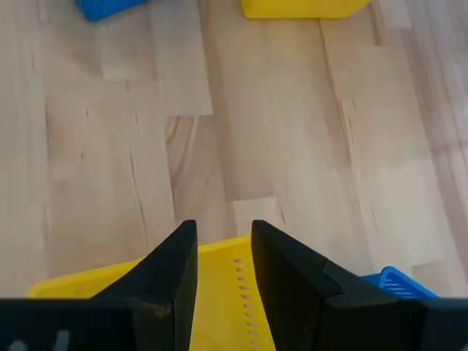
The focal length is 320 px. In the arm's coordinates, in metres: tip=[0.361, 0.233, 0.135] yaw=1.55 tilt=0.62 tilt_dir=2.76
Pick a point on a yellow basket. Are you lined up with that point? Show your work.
Yellow basket: pixel (229, 287)
Going straight down, the gripper lands at: (166, 239)
Offset right in the picture ~ 0.052 m
Offset up in the picture ~ -0.037 m
Picture right, in the arm's axes = (cos(yaw), sin(yaw)) = (cos(1.55), sin(1.55)) = (0.021, 1.000)
Picture up, in the arm's axes = (-sin(yaw), cos(yaw)) = (-1.000, 0.021)
Move = offset right * picture right + offset up * picture up = 0.052 * (0.021, 1.000) + (-0.037) * (-1.000, 0.021) = (0.038, 0.051) m
Goal = tip + move = (0.361, 0.233) + (0.038, 0.051) = (0.399, 0.284) m
Length of the move = sqrt(0.038**2 + 0.051**2) = 0.064 m
Lined up (within 0.02 m)? 0.064 >= 0.02, so no
